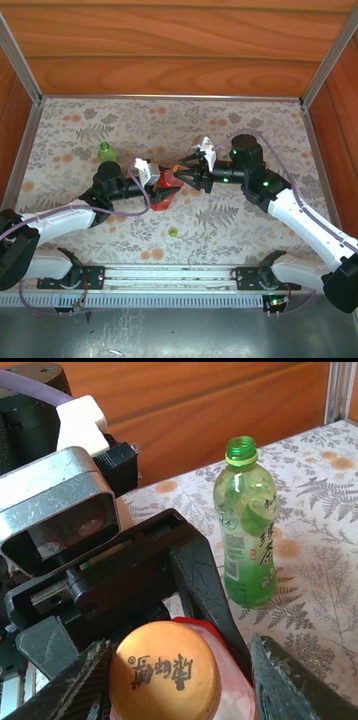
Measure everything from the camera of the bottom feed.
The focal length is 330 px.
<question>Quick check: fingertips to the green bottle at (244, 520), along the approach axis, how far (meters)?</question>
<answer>Around 0.23 meters to go.</answer>
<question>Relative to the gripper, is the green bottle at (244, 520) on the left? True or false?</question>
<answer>false</answer>
